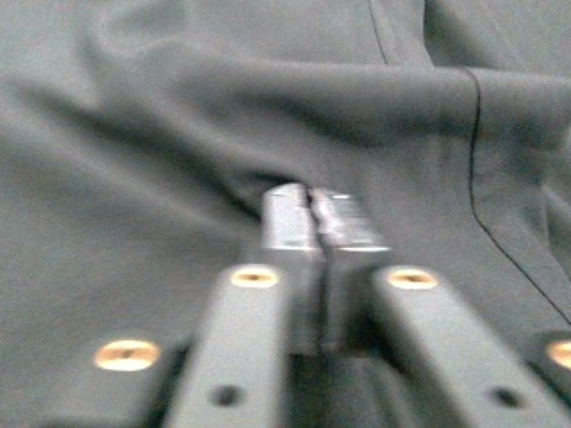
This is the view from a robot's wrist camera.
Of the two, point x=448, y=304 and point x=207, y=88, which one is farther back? point x=207, y=88
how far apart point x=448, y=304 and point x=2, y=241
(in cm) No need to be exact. 12 centimetres
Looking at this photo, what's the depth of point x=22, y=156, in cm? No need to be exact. 13 centimetres
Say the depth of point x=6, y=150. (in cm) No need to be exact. 13 centimetres
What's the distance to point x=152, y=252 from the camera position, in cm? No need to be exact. 13 centimetres
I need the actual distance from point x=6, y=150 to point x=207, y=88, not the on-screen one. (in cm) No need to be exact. 7 centimetres
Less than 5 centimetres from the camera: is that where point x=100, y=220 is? no
